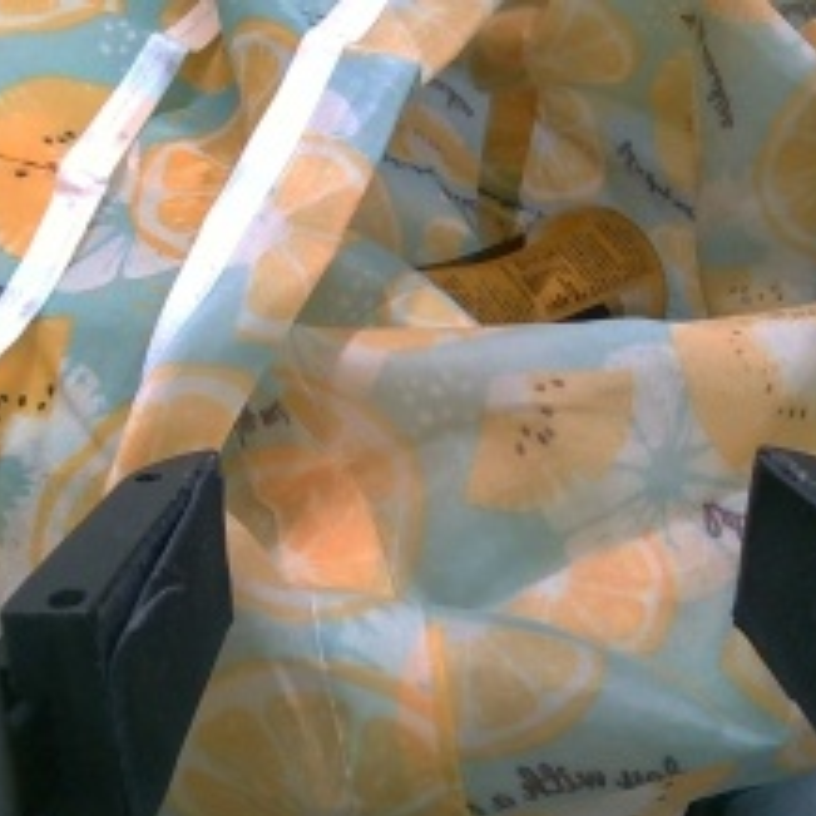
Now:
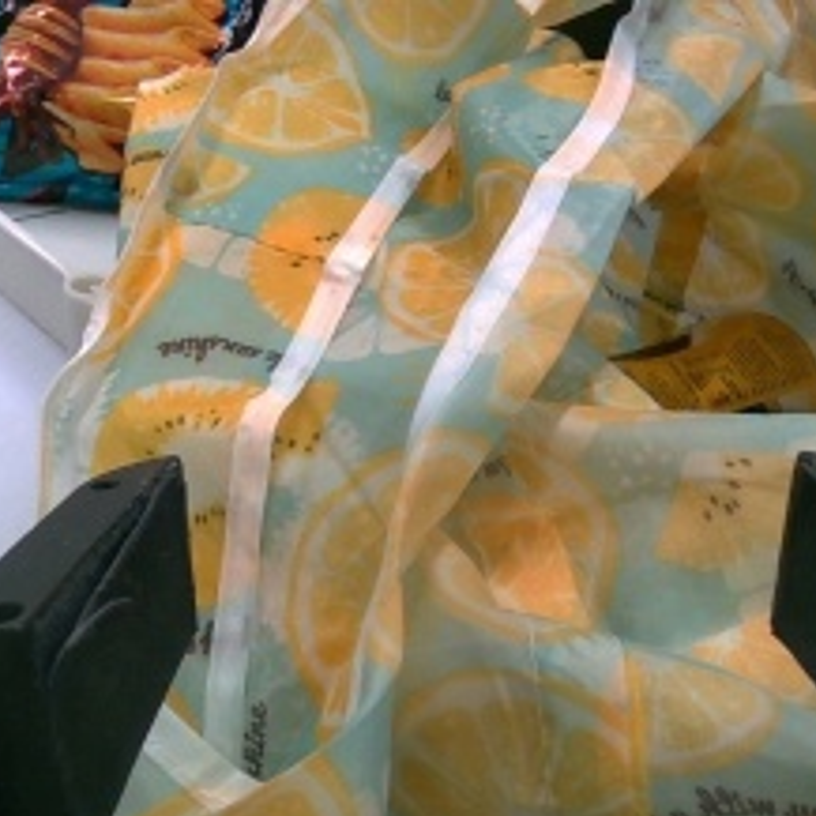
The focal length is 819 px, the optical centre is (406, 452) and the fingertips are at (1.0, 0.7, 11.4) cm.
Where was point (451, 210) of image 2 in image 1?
[221, 98]
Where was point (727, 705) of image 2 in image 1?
[546, 668]
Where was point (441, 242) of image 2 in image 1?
[208, 138]
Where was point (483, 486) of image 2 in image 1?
[261, 436]
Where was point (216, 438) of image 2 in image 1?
out of view
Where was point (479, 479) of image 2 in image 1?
[253, 428]
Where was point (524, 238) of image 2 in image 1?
[285, 122]
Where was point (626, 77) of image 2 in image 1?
out of view
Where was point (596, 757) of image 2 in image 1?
[399, 749]
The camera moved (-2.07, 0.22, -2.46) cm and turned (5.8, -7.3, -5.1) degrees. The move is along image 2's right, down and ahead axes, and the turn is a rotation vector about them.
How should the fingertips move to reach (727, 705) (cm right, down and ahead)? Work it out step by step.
Match in image 1: (546, 668)
Lens distortion: small
With the camera's turn undone = (546, 668) rotated by (-5.8, 7.3, 5.1) degrees = (638, 785)
Disparity in x = 638 - 727 = -89 px
Pixels from centre = 638 - 406 = 232 px
Depth = (focal length * move right - pixels from centre * move ahead) / disparity = (819 * (-2.07) - 232 * (-2.46)) / (-89) = (-1695.33 - (-570.72)) / (-89) = -1124.61 / (-89) = 12.6 cm
Right of the camera = (x - centre x) * depth / focal length = (727 - 406) * 12.6 / 819 = 4.9 cm
Down from the camera = (y - centre y) * depth / focal length = (705 - 452) * 12.6 / 819 = 3.9 cm
From the fingertips = (right, down, depth) - fingertips = (4.9, 3.9, 12.6) - (1.0, 0.7, 11.4) = (3.9, 3.2, 1.2) cm
Is that point where the fingertips would close? no
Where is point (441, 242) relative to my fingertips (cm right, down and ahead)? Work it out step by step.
Match in image 1: (208, 138)
Lens distortion: small
With the camera's turn undone = (208, 138) rotated by (-5.8, 7.3, 5.1) degrees = (344, 224)
Disparity in x = 344 - 441 = -97 px
Pixels from centre = 344 - 406 = -62 px
Depth = (focal length * move right - pixels from centre * move ahead) / disparity = (819 * (-2.07) - (-62) * (-2.46)) / (-97) = (-1695.33 - 152.52) / (-97) = -1847.85 / (-97) = 19.1 cm
Right of the camera = (x - centre x) * depth / focal length = (441 - 406) * 19.1 / 819 = 0.8 cm
Down from the camera = (y - centre y) * depth / focal length = (242 - 452) * 19.1 / 819 = -4.9 cm
From the fingertips = (right, down, depth) - fingertips = (0.8, -4.9, 19.1) - (1.0, 0.7, 11.4) = (-0.2, -5.6, 7.7) cm
Is that point where the fingertips would close? no
